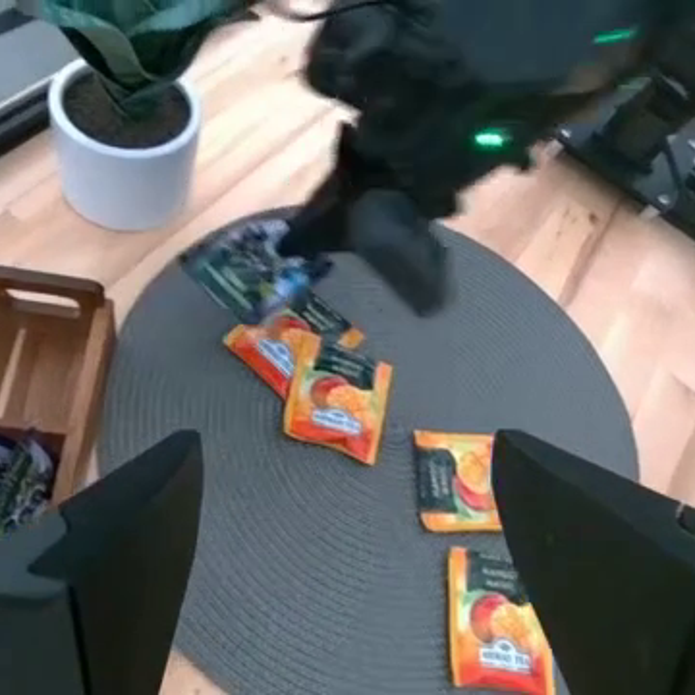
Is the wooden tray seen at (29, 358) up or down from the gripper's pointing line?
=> Down.
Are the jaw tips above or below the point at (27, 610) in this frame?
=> Above.
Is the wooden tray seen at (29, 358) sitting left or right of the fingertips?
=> Left.
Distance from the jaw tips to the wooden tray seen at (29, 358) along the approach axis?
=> 25.2 cm.
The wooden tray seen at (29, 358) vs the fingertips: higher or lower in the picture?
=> Higher.
